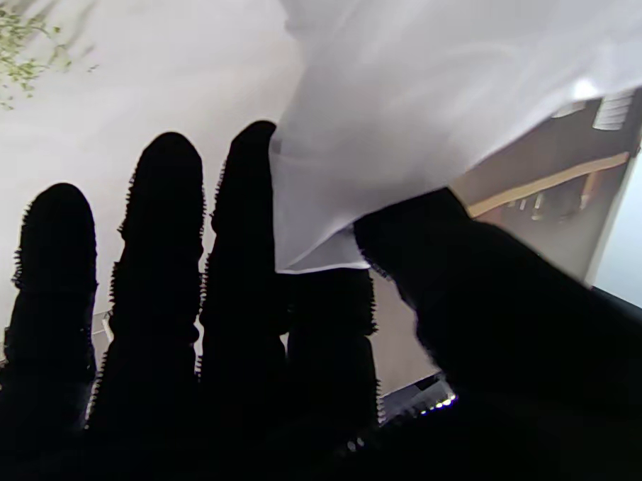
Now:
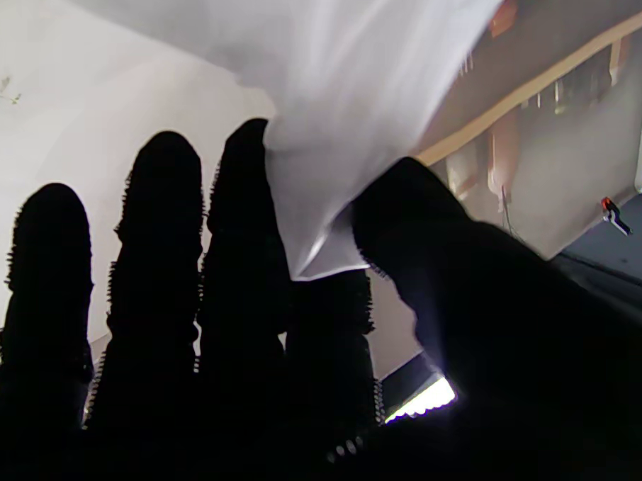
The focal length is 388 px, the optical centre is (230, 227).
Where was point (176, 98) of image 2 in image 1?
[231, 111]
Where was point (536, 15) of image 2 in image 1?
[541, 132]
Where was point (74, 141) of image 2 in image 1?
[131, 122]
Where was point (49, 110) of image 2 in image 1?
[118, 87]
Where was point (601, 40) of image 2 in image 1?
[582, 168]
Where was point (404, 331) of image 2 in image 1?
hidden
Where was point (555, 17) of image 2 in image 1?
[553, 139]
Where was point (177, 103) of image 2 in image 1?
[231, 116]
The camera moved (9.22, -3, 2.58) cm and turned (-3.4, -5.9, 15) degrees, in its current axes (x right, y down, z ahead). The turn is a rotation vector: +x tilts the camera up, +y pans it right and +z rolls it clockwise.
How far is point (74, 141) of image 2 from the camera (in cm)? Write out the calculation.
Same point in image 1: (131, 122)
Lens distortion: small
With the camera's turn undone = (131, 122) rotated by (3.4, 5.9, -15) degrees = (145, 124)
Disparity in x = 145 - 74 = 71 px
Pixels from centre = 145 - 230 = -85 px
Depth = (focal length × move right - pixels from centre × move ahead) / disparity = (388 × 9.22 - (-85) × 2.58) / 71 = (3577.36 - (-219.3)) / 71 = 3796.66 / 71 = 53.5 cm
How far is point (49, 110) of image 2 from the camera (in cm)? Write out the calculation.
Same point in image 1: (118, 87)
Lens distortion: small
With the camera's turn undone = (118, 87) rotated by (3.4, 5.9, -15) degrees = (123, 94)
Disparity in x = 123 - 49 = 74 px
Pixels from centre = 123 - 230 = -107 px
Depth = (focal length × move right - pixels from centre × move ahead) / disparity = (388 × 9.22 - (-107) × 2.58) / 74 = (3577.36 - (-276.06)) / 74 = 3853.42 / 74 = 52.1 cm
